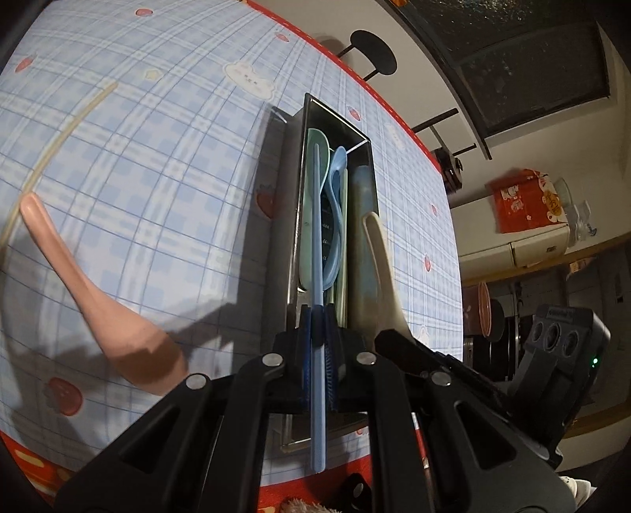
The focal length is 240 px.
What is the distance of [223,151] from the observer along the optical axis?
0.171 meters

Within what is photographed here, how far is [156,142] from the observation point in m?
0.133

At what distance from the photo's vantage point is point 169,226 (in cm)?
13.3

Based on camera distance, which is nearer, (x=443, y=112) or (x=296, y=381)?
(x=296, y=381)

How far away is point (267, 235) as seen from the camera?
0.184 metres

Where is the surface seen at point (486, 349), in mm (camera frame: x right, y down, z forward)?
(2396, 1357, 2597)

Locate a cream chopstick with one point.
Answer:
(58,138)

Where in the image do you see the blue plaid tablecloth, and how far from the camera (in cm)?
(158, 166), 13.3 cm

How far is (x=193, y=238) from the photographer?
143 millimetres

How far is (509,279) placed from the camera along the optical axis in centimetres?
164.8

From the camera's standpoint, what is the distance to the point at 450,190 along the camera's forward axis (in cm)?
119.7

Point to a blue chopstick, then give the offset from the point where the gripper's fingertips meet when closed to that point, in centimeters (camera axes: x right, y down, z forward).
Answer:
(317, 245), offset (0.1, -4.0, 2.1)

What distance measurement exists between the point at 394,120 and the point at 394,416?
56.1 centimetres

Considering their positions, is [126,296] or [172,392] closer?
[172,392]

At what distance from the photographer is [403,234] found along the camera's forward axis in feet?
1.105

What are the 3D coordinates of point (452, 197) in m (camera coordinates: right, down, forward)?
(1.204, -0.488, 1.850)

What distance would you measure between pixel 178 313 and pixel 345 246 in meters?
0.146

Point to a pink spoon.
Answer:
(106, 303)

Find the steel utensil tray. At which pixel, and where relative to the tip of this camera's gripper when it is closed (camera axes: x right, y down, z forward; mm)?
[294, 221], offset (-13, -55, 21)

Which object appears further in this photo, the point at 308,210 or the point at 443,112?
the point at 443,112

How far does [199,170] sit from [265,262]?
84 millimetres

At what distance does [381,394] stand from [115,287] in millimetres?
141
